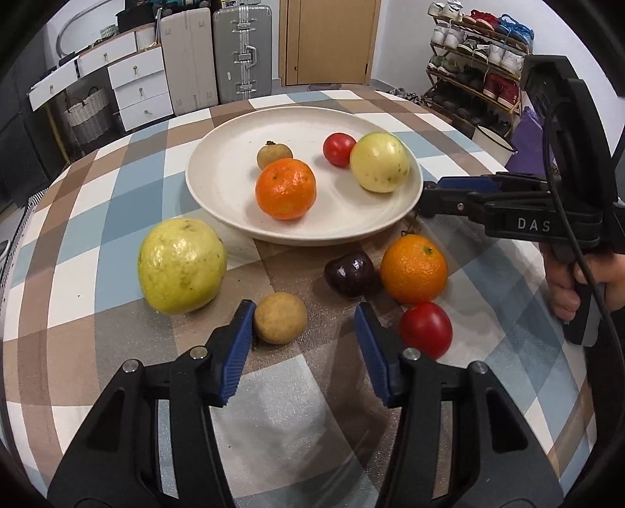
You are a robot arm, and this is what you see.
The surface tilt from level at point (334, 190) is 1°.
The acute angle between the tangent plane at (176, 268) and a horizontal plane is 39°.
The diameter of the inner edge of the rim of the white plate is 19 centimetres.
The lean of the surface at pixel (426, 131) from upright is 90°.
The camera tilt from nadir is 35°.
